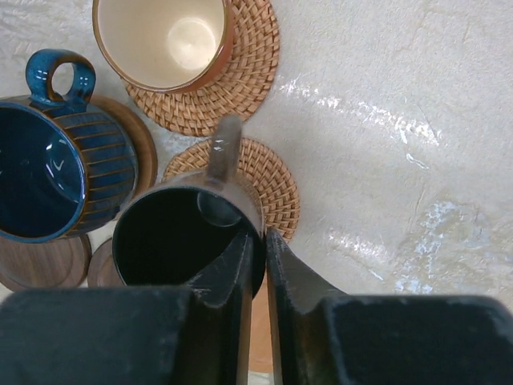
The woven coaster at x=239, y=88 lies, in relation to the dark brown coaster at x=56, y=264, on the right side of it in the image.
Sliding the woven coaster at x=239, y=88 over to the dark brown coaster at x=56, y=264 would move it in the image in this vertical direction: down.
